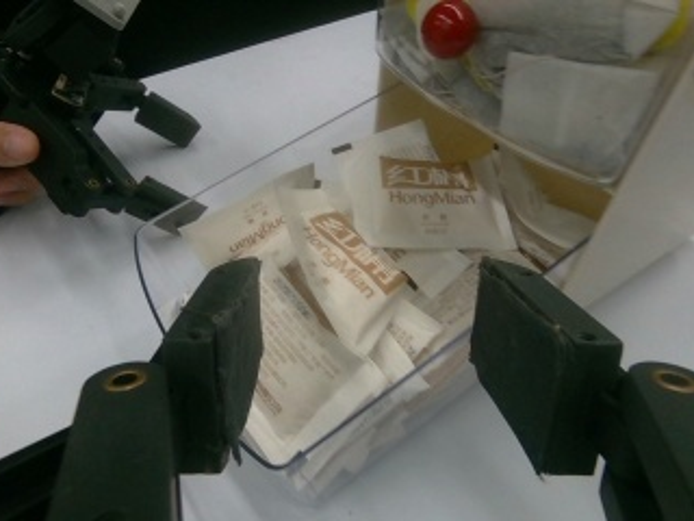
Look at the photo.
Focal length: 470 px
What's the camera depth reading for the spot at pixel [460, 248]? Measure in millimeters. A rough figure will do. 200 millimeters
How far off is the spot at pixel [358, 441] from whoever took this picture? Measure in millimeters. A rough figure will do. 168 millimeters
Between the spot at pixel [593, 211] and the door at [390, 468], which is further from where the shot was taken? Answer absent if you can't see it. absent
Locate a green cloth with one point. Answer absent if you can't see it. absent
